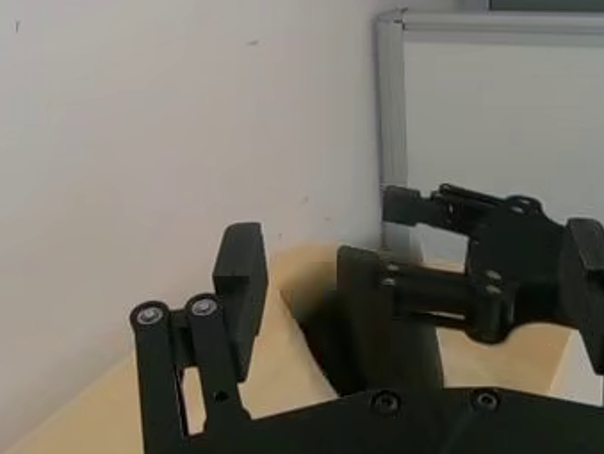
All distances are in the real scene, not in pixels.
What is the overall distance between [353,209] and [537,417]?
0.73 m

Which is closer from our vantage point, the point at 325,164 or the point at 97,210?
the point at 97,210

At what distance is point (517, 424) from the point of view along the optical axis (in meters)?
0.12

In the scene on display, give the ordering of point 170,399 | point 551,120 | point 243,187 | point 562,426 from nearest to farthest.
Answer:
1. point 562,426
2. point 170,399
3. point 243,187
4. point 551,120

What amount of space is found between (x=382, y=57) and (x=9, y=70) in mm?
494

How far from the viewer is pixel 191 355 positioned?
16.0cm

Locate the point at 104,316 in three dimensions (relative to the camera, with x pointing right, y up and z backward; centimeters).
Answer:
(-13.9, -6.2, -53.6)

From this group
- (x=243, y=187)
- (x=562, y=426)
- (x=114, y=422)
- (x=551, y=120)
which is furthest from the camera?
(x=551, y=120)

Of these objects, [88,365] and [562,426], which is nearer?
[562,426]

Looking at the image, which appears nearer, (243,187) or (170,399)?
(170,399)

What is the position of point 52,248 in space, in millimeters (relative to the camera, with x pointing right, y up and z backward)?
(-159, -12, -484)

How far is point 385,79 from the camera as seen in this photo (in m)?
0.84

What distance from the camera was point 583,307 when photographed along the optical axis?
160 millimetres

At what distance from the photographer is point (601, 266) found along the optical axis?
0.16 m

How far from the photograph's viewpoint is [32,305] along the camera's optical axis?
1.577 ft

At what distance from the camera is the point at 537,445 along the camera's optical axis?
4.42 inches

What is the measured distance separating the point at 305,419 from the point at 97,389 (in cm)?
39.8

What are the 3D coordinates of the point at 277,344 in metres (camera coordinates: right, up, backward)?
(-0.019, -0.099, -0.616)

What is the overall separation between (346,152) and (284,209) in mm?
131

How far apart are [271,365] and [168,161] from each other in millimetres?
187

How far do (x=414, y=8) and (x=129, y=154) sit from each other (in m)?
0.51

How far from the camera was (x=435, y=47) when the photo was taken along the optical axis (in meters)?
0.81

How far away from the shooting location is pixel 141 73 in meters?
0.51
